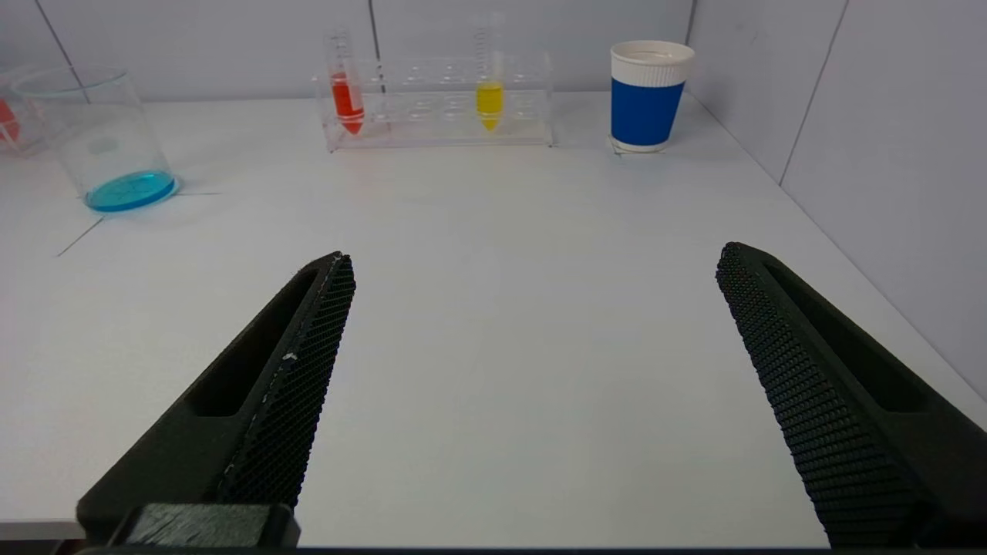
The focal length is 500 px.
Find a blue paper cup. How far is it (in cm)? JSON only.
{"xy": [649, 62], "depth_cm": 44.3}
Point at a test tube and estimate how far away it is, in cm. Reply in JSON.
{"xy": [344, 79], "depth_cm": 49.7}
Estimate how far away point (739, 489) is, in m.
0.223
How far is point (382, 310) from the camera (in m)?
0.325
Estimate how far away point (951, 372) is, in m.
0.274
